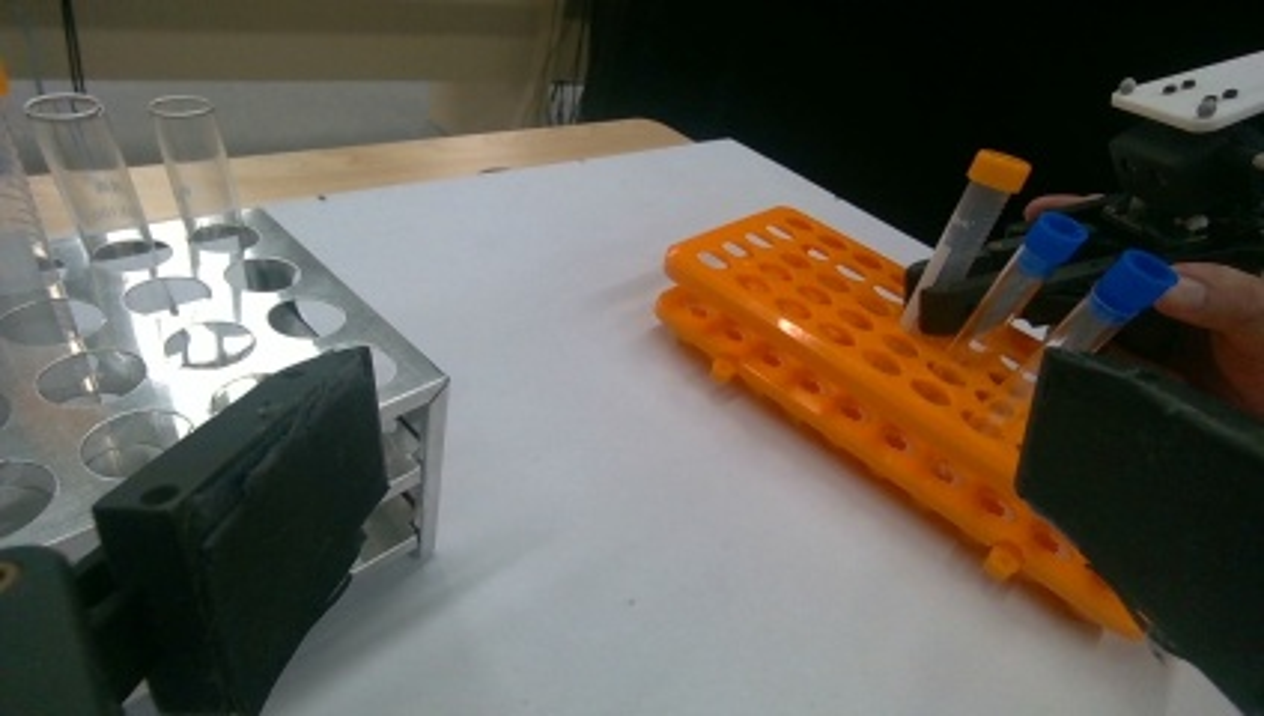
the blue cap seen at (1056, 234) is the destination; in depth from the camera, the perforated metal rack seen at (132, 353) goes farther
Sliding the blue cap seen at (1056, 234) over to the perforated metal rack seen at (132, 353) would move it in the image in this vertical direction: down.
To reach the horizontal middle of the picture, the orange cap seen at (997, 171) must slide left.
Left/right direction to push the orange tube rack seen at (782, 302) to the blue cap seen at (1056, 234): right.
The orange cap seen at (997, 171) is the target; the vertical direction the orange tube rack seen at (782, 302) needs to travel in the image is up.
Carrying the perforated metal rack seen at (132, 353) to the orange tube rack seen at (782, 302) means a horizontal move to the right in the frame.
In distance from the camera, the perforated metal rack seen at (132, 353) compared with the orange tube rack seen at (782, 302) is closer.
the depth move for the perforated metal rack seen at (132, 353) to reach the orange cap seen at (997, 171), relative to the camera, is farther
